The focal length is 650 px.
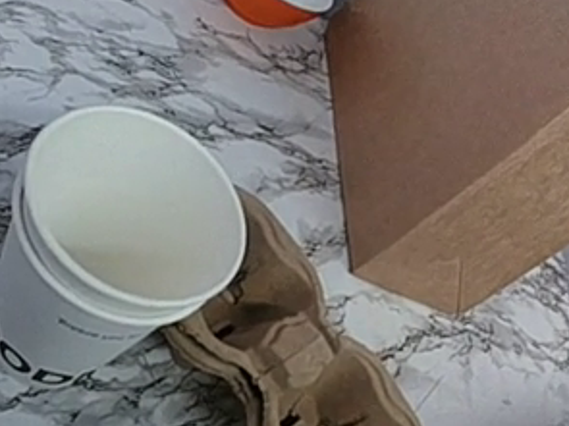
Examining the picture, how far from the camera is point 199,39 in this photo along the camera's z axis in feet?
1.769

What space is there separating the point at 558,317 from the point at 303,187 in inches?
13.62

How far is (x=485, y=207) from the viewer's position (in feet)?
1.396

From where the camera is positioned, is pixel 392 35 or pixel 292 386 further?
pixel 392 35

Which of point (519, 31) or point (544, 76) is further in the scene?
point (519, 31)

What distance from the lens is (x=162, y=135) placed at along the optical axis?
0.263 meters

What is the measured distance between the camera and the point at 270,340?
1.077 ft

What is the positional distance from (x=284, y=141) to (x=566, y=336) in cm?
37.6

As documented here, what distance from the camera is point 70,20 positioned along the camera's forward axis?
1.511 feet

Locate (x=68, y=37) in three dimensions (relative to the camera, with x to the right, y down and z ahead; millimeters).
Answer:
(-155, -132, 449)

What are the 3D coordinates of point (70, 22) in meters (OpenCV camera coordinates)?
(-0.157, -0.147, 0.459)

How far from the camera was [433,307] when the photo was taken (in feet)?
1.718

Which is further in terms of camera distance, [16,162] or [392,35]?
[392,35]

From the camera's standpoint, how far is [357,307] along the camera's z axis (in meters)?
0.469

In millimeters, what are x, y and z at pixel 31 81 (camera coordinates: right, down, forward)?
(-165, -90, 405)

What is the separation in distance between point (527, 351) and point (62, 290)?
1.617ft

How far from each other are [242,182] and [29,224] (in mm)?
269

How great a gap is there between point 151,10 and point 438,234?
0.971 ft

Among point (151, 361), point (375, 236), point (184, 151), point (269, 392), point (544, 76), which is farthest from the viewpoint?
point (375, 236)

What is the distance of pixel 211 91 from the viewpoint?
0.508 metres

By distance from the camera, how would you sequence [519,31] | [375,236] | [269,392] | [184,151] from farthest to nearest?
[375,236] → [519,31] → [269,392] → [184,151]

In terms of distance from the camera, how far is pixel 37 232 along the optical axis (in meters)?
0.203

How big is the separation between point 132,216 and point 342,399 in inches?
6.80
